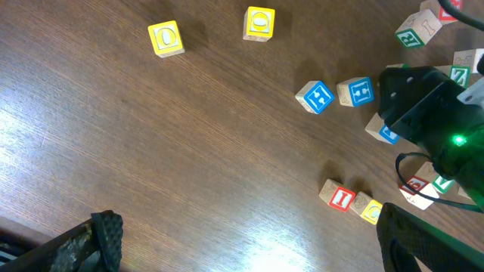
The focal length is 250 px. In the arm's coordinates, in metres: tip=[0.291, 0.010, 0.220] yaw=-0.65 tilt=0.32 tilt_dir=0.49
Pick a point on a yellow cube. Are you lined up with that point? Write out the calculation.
Yellow cube: pixel (259, 16)
Spot straight below the gripper: (217, 132)
Offset right in the image ≈ 0.046 m
Offset up in the image ≈ 0.136 m
Image right, in the arm's axes = (cos(yaw), sin(yaw)) = (cos(-0.65), sin(-0.65)) = (0.796, -0.605)
Image up, in the arm's axes = (-sin(yaw), cos(yaw)) = (0.605, 0.796)
Move = offset right * image right + offset up * image up = 0.046 * (0.796, -0.605) + 0.136 * (0.605, 0.796) = (0.119, 0.080) m
Target = tip + move = (0.291, 0.010) + (0.119, 0.080) = (0.410, 0.090) m
Distance to move = sqrt(0.119^2 + 0.080^2) = 0.143 m
Lined up (within 0.02 m)? 0.143 >= 0.02, so no
